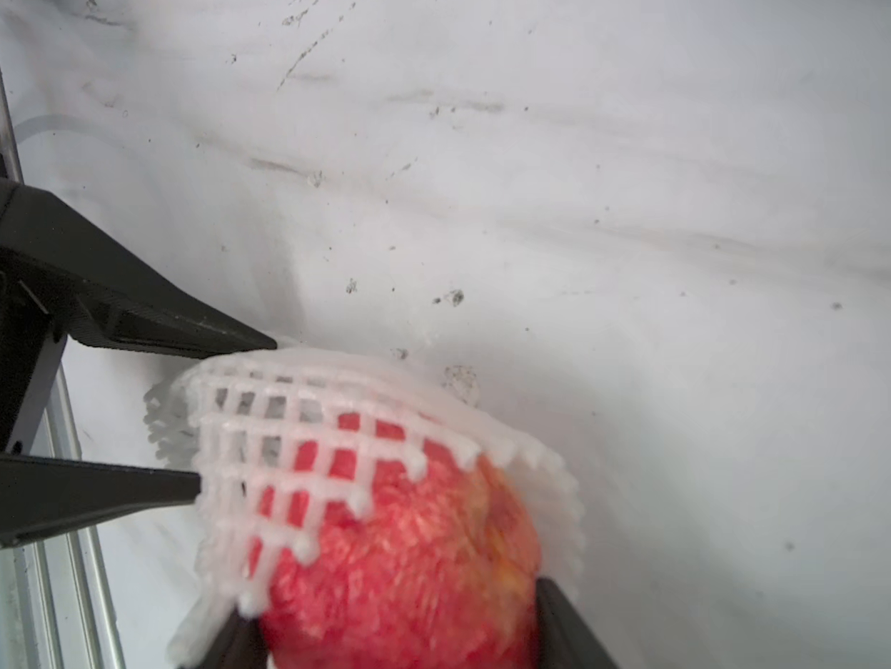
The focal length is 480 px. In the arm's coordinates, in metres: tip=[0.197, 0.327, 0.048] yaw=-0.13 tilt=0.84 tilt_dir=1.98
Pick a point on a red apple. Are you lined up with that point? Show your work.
Red apple: at (394, 637)
Spot straight below the gripper: (400, 616)
Offset right in the picture ≈ 0.011 m
Offset up in the picture ≈ 0.003 m
Picture right, in the arm's axes = (cos(yaw), sin(yaw)) = (cos(-0.13), sin(-0.13)) = (0.992, -0.130)
Picture up, in the arm's axes = (-sin(yaw), cos(yaw)) = (0.130, 0.992)
Move = offset right × picture right + offset up × picture up = 0.011 × (0.992, -0.130) + 0.003 × (0.130, 0.992) = (0.011, 0.002) m
Goal = tip + move = (0.197, 0.327) + (0.011, 0.002) = (0.208, 0.329) m
Length of the move = √(0.011² + 0.002²) = 0.011 m
Lined up (within 0.02 m)? 0.011 < 0.02, so yes
